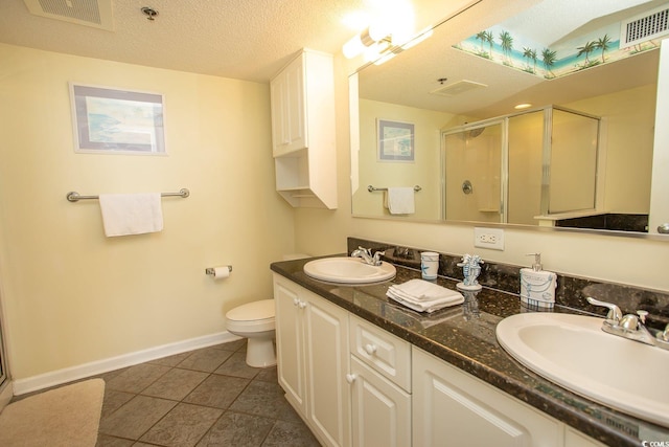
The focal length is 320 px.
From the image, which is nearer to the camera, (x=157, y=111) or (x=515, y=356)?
(x=515, y=356)

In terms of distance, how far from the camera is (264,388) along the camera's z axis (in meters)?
2.04

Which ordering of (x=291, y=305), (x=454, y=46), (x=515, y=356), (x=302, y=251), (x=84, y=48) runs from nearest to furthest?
(x=515, y=356), (x=454, y=46), (x=291, y=305), (x=84, y=48), (x=302, y=251)

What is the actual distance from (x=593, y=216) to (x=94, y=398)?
108 inches

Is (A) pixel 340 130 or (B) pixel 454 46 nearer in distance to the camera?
(B) pixel 454 46

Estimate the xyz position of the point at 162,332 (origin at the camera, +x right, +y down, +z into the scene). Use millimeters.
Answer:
(-1342, 849, 2494)

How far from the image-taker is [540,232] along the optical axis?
45.1 inches

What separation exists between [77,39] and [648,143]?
275cm

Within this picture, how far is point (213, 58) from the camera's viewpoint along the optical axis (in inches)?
87.0

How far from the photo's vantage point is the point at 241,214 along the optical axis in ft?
9.00

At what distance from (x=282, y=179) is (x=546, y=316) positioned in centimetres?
214

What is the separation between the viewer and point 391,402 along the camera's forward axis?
3.33 feet

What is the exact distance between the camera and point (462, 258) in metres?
1.36

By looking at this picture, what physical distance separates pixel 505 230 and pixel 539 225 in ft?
0.42

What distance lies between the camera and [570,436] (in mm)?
593

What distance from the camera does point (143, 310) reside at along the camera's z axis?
7.94ft

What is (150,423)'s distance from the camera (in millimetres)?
1769

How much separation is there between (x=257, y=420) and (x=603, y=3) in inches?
90.1

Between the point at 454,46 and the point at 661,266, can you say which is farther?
the point at 454,46

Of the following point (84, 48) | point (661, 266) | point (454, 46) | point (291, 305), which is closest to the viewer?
point (661, 266)

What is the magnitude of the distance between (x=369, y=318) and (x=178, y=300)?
6.64 ft

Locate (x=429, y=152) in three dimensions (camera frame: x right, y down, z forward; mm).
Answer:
(469, -352, 1584)

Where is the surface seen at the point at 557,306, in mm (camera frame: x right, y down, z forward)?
(728, 270, 1043)
